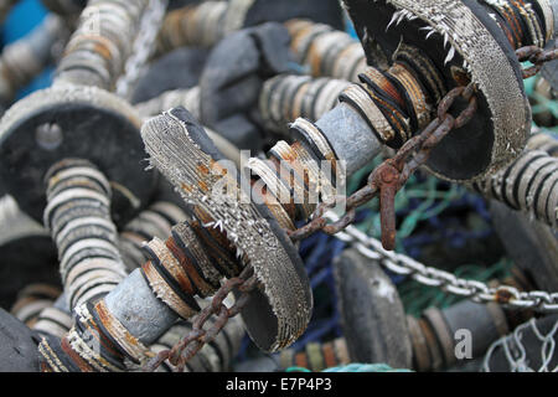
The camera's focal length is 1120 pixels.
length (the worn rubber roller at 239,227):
38.0 cm.
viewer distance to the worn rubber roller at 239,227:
161.7 cm.
